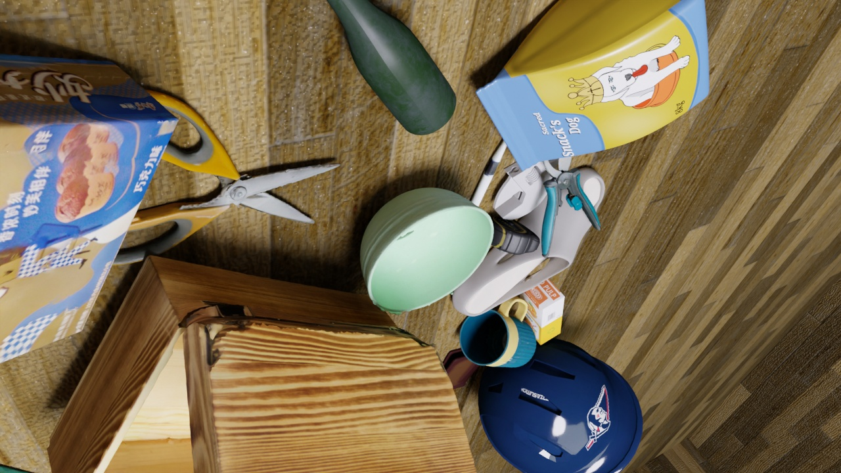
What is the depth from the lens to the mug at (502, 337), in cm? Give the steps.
Opposite edges: (459, 336), (535, 336)
Real size across the view ~ 11.7 cm
Apparent size = 535 - 459 = 76 px
Focal length ~ 600 px
Distance from the camera = focal length * real size / apparent size = 600 * 11.7 / 76 = 92.4 cm
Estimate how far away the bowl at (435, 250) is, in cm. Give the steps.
Opposite edges: (360, 244), (491, 244)
Real size across the view ~ 14.0 cm
Apparent size = 491 - 360 = 131 px
Distance from the camera = focal length * real size / apparent size = 600 * 14.0 / 131 = 64.1 cm
